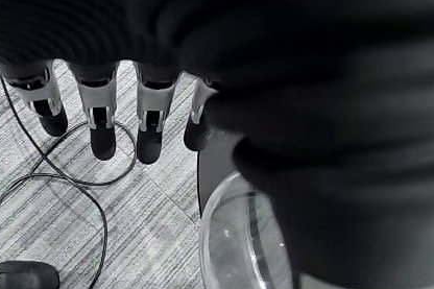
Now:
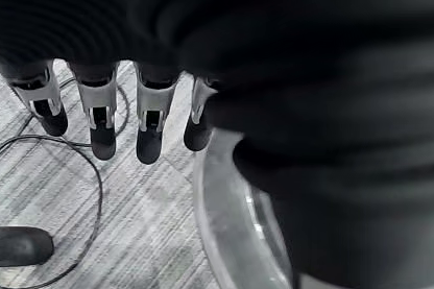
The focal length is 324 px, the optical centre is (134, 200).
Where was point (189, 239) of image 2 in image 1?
[192, 278]
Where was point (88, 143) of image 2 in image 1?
[96, 181]
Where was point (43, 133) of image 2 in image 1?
[54, 171]
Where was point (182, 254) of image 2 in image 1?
out of view
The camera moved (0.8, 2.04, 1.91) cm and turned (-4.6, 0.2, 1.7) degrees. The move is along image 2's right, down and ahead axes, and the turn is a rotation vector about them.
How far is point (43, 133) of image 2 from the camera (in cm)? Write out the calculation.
Same point in image 1: (54, 171)
Lens distortion: small
Corrected for the turn = (54, 171) rotated by (4.6, -0.2, -1.7) degrees = (51, 147)
Disparity in y = 147 - 133 = 14 px
Pixels from centre = 147 - 200 = -53 px
Depth = (focal length * move down - pixels from centre * move ahead) / disparity = (324 * 2.04 - (-53) * 1.91) / 14 = (660.96 - (-101.23)) / 14 = 762.19 / 14 = 54.4 cm
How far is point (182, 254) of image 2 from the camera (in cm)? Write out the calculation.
Same point in image 1: out of view, so can't triangulate
Depth ≈ 58.0 cm
